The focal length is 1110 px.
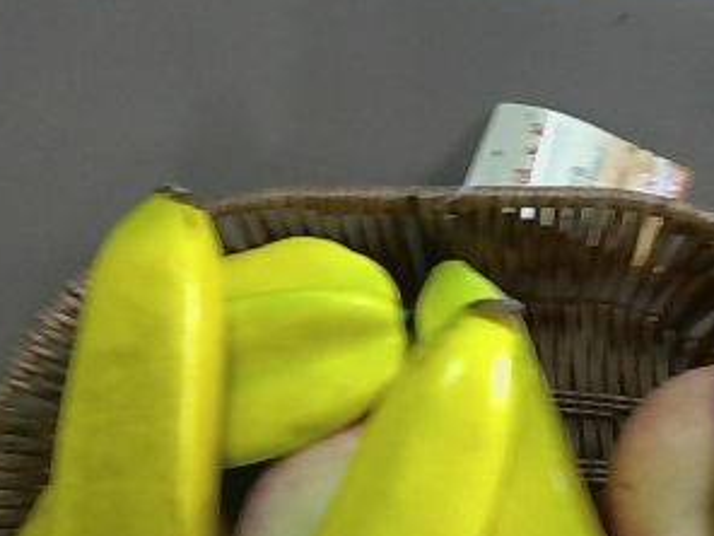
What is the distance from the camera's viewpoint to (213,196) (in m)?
0.412

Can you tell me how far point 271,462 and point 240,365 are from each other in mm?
31

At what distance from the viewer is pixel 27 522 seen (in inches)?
14.24

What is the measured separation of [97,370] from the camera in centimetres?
30.3

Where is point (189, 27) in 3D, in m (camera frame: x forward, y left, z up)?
(0.418, 0.061, 0.088)

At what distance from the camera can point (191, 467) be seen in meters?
0.300

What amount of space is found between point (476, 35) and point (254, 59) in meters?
0.081

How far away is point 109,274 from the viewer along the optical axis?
1.011 feet

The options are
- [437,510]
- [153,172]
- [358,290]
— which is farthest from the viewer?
[153,172]

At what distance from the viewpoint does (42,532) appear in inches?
13.51

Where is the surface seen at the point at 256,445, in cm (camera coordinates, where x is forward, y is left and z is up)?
(33.4, 2.9, -5.3)

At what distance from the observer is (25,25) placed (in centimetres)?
42.9

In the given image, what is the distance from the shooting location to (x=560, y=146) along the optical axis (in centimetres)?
38.2

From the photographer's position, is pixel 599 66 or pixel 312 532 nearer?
pixel 312 532

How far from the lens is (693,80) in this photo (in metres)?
0.386

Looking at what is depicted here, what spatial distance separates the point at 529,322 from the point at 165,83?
0.524ft

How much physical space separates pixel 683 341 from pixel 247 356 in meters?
0.148

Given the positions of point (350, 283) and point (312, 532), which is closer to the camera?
point (312, 532)

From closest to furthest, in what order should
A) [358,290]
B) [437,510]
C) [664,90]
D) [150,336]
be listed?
[437,510]
[150,336]
[358,290]
[664,90]

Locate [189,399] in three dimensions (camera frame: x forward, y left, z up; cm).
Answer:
(30.1, 4.4, -3.5)

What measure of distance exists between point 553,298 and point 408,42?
10.7 cm

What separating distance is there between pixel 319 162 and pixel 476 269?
2.92 inches

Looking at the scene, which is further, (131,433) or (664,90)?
(664,90)
